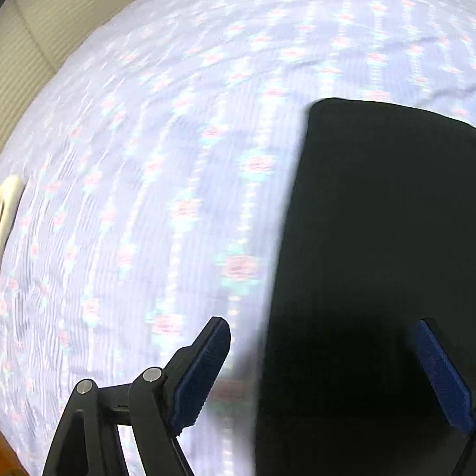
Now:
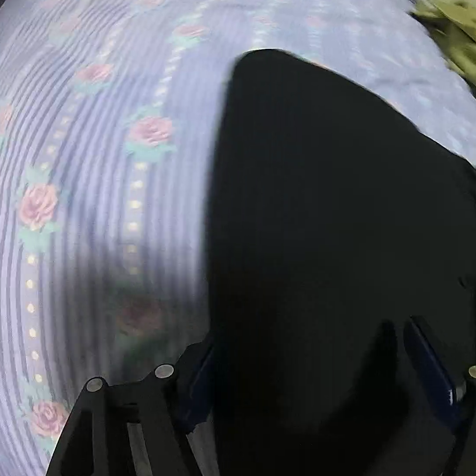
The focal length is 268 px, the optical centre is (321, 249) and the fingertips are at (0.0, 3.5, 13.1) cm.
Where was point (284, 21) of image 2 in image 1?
[345, 65]
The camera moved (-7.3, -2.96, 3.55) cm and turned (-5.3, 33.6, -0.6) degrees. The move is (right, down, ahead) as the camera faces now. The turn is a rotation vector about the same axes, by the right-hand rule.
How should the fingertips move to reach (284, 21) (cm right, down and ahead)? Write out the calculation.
In image 1: (345, 65)
Lens distortion: too large to triangulate
Depth by eye ≈ 16.6 cm
Right of the camera ≈ -3.2 cm
Down from the camera ≈ -19.6 cm
From the fingertips = (right, down, depth) − fingertips = (-3.2, -19.6, 16.6) − (0.0, 3.5, 13.1) = (-3.2, -23.1, 3.5) cm
Between the fingers? no
